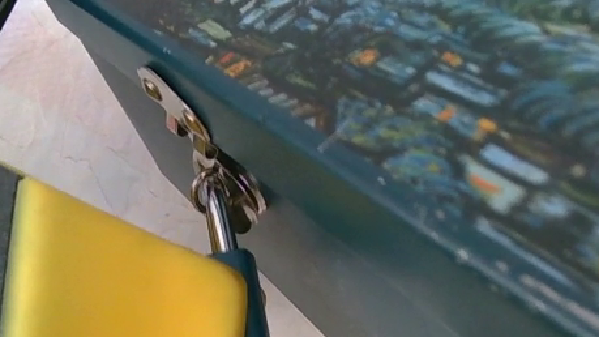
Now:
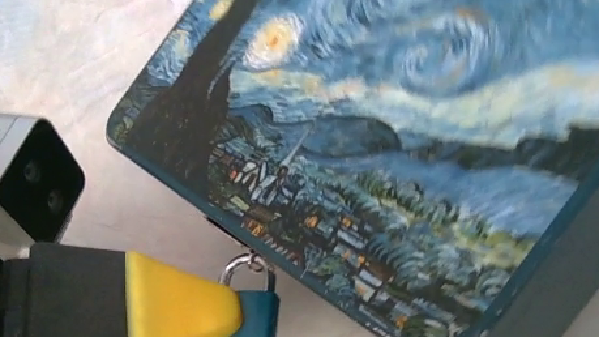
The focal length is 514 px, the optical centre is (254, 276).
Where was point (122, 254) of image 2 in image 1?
moved
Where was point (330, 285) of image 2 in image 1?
moved
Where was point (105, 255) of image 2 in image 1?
moved
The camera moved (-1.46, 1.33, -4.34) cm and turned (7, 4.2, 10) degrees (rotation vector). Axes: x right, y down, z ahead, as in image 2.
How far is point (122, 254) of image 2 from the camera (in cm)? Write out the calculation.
In image 1: it moved, so can't triangulate
Estimated depth: about 15.8 cm
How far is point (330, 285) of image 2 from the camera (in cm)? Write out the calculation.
In image 1: it moved, so can't triangulate
Estimated depth: about 12.5 cm
